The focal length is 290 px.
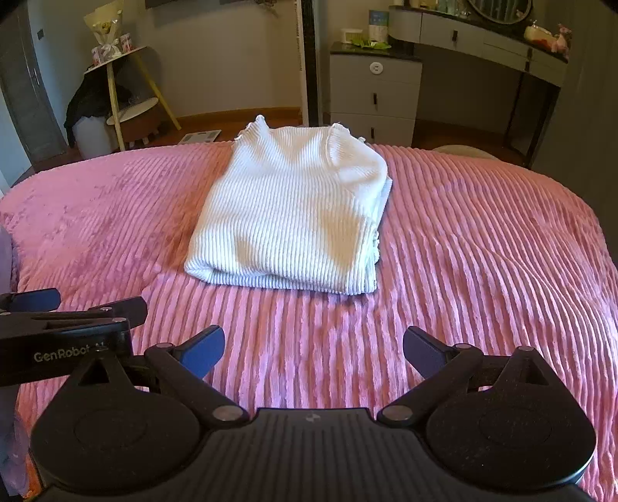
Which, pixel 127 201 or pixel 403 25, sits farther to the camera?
pixel 403 25

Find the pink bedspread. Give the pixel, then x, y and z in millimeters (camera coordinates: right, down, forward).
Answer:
[483,251], at (201, -14, 303)

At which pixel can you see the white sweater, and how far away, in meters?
[289,216], 0.290 meters

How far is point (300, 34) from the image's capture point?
1.050 m

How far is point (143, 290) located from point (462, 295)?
35.2cm

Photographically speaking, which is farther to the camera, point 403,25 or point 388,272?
point 403,25

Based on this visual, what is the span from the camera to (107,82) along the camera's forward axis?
1.237 metres

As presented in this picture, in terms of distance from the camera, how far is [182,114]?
67.47 inches

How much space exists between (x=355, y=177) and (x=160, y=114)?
1.958 m

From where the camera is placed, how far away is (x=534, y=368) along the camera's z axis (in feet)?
0.214

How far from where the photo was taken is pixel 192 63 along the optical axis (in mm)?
1411

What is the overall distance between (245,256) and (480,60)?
1.739 metres

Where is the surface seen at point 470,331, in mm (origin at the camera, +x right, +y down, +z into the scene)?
(154, 66, 250)

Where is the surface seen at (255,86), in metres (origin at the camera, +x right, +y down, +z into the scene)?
(-0.361, -1.105, 1.550)

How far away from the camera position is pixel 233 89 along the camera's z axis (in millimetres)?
1569

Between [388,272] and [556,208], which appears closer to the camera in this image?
[388,272]

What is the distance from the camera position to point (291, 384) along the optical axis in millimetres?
226

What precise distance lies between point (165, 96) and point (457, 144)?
1.936 m

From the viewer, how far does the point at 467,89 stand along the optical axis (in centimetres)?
129.8
